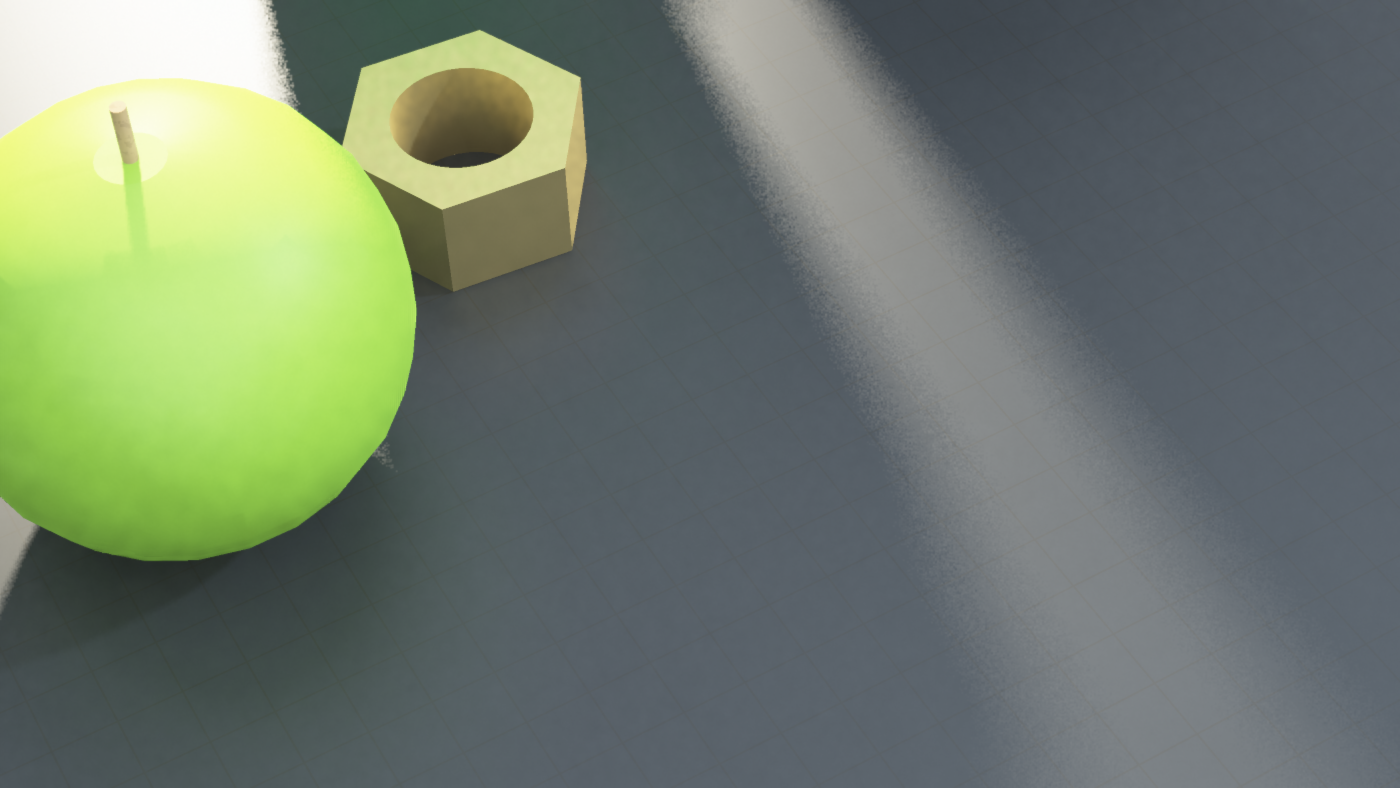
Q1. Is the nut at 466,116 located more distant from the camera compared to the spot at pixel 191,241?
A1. Yes

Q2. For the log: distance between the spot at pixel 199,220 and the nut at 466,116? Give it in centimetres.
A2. 10.4 cm

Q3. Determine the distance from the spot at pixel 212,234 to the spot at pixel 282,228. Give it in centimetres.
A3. 1.0 cm

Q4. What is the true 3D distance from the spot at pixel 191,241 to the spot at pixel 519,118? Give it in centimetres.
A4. 10.5 cm

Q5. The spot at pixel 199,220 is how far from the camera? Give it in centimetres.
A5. 38.5 cm

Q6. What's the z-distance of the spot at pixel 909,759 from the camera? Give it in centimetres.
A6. 40.3 cm

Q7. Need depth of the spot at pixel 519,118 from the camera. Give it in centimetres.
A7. 47.7 cm

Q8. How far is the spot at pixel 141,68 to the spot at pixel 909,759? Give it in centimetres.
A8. 20.5 cm

